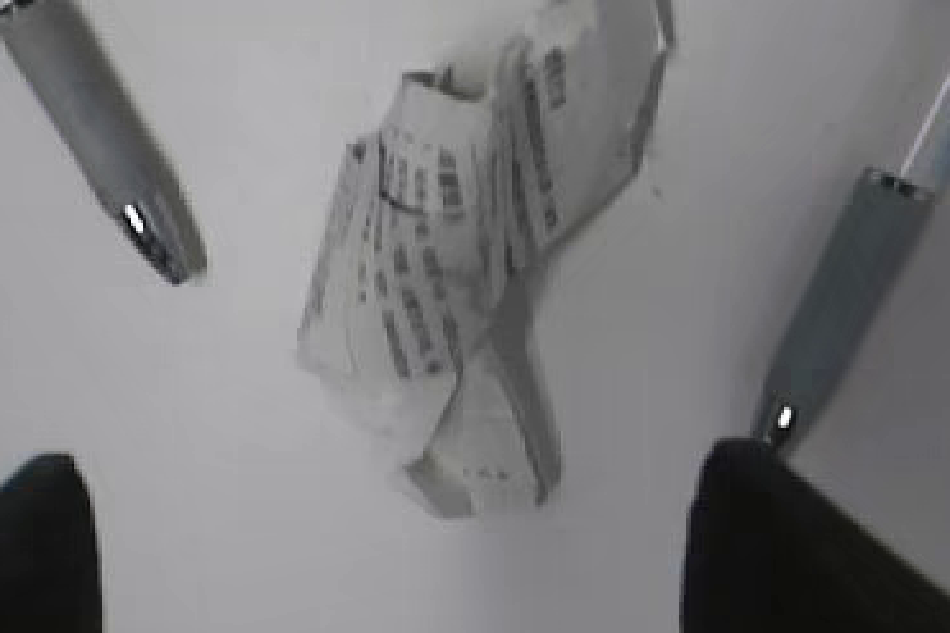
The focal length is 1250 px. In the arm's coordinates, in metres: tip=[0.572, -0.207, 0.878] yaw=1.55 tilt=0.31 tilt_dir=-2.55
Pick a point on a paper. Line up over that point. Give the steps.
Paper: at (462, 193)
Where the gripper would land: (477, 356)
Gap right in the picture ~ -0.001 m
Gap up in the picture ~ 0.028 m
Picture right, in the arm's axes = (cos(yaw), sin(yaw)) = (cos(1.55), sin(1.55)) = (0.021, 1.000)
Picture up, in the arm's axes = (-sin(yaw), cos(yaw)) = (-1.000, 0.021)
Move = gap right * picture right + gap up * picture up = -0.001 * (0.021, 1.000) + 0.028 * (-1.000, 0.021) = (-0.028, 0.000) m
New position = tip + move = (0.572, -0.207) + (-0.028, 0.000) = (0.544, -0.207) m
Distance to move = sqrt((-0.028)**2 + 0.000**2) = 0.028 m
Lined up to begin with (within 0.02 m)? 0.028 >= 0.02, so no
